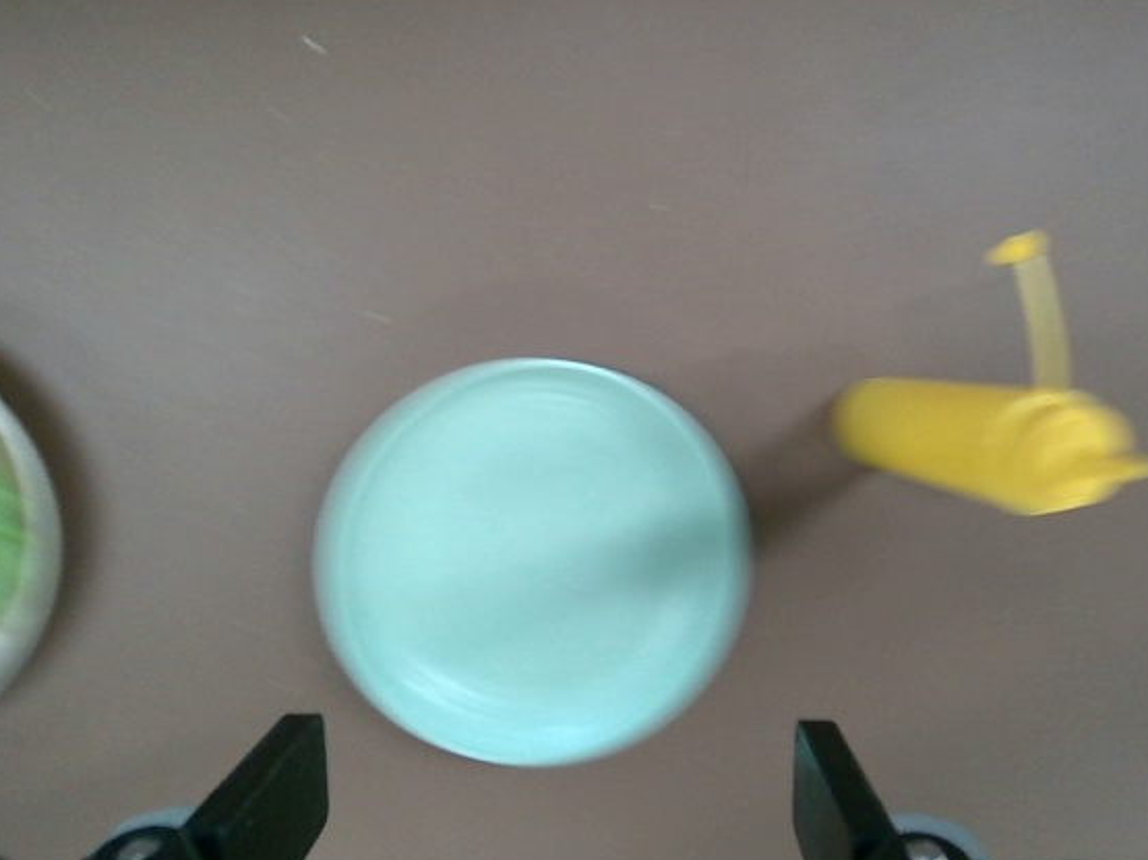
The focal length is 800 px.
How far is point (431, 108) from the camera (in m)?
0.375
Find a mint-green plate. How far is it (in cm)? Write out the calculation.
Location: (530, 557)
Edge pixels: (315, 562), (747, 562)
Size in pixels = 747 - 315 = 432 px
Actual size ≈ 21.7 cm
Depth = focal length × actual size / size in pixels = 800 × 21.7 / 432 = 40.2 cm
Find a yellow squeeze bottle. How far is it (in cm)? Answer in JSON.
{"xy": [1033, 451], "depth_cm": 28.6}
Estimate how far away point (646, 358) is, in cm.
40.7
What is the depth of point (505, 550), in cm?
39.8
